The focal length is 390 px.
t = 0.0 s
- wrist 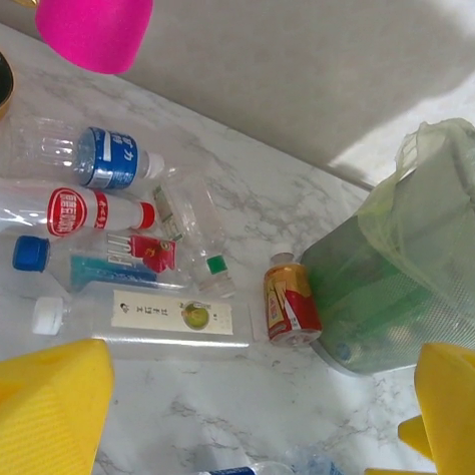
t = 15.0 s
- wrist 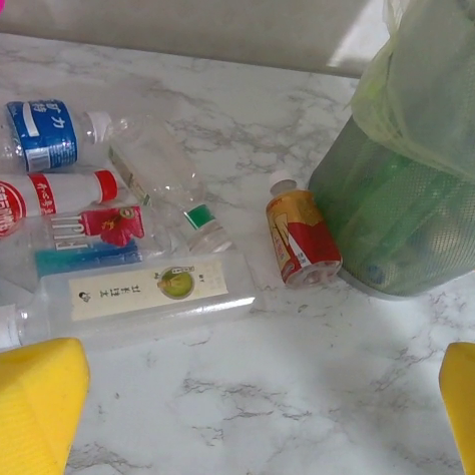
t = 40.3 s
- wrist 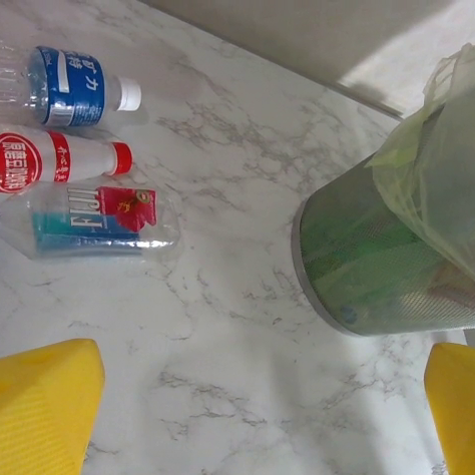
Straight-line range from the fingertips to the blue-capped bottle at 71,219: 0.250 m.
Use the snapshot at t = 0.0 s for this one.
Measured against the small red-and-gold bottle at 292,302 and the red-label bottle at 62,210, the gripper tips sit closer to the red-label bottle.
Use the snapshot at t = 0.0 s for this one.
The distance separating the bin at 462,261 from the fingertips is 0.339 m.
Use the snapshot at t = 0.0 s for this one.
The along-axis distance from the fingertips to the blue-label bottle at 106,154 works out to 0.323 m.
